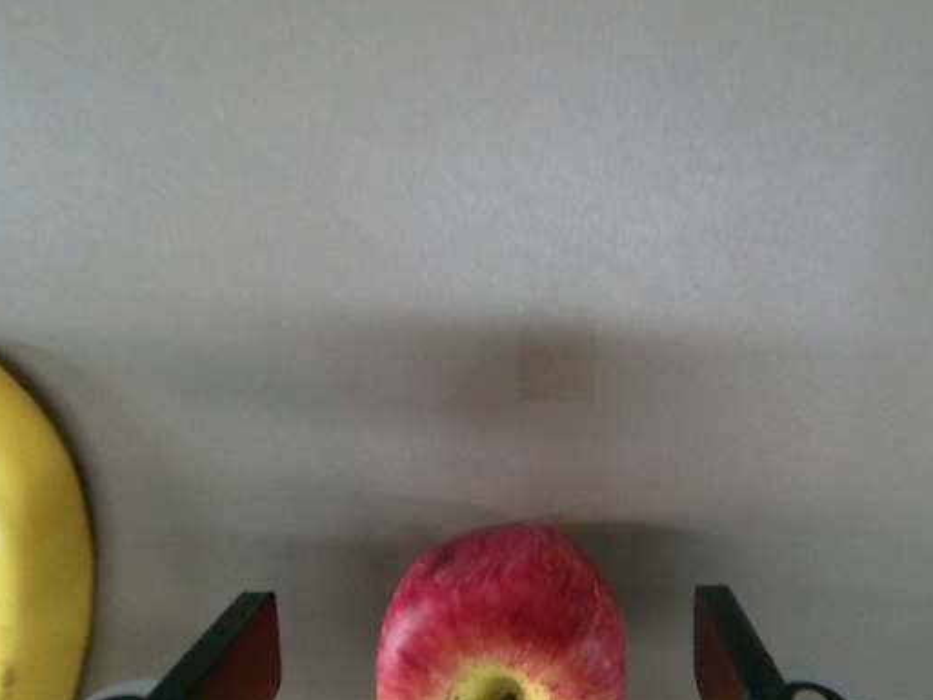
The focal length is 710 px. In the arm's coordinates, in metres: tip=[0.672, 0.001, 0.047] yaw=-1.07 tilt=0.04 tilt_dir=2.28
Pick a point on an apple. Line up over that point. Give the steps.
Apple: at (502, 639)
Where the gripper would land: (496, 576)
Gap right in the image ~ 0.002 m
Gap up in the image ~ -0.013 m
Image right, in the arm's axes = (cos(yaw), sin(yaw)) = (cos(-1.07), sin(-1.07)) = (0.480, -0.877)
Image up, in the arm's axes = (-sin(yaw), cos(yaw)) = (0.877, 0.480)
Move = gap right * image right + gap up * image up = 0.002 * (0.480, -0.877) + (-0.013) * (0.877, 0.480) = (-0.010, -0.008) m
New position = tip + move = (0.672, 0.001) + (-0.010, -0.008) = (0.662, -0.007) m
Distance to move = sqrt((-0.010)**2 + (-0.008)**2) = 0.013 m
Lined up before the move (within 0.02 m)? 0.013 < 0.02, so yes
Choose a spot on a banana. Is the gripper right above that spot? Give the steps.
Banana: at (17, 517)
Where the gripper would land: (496, 576)
Gap right in the image ~ -0.139 m
Gap up in the image ~ 0.010 m
Image right, in the arm's axes = (cos(yaw), sin(yaw)) = (cos(-1.07), sin(-1.07)) = (0.480, -0.877)
Image up, in the arm's axes = (-sin(yaw), cos(yaw)) = (0.877, 0.480)
Move = gap right * image right + gap up * image up = -0.139 * (0.480, -0.877) + 0.010 * (0.877, 0.480) = (-0.058, 0.127) m
New position = tip + move = (0.672, 0.001) + (-0.058, 0.127) = (0.614, 0.128) m
Distance to move = sqrt((-0.058)**2 + 0.127**2) = 0.140 m
Lined up (within 0.02 m)? 0.140 >= 0.02, so no
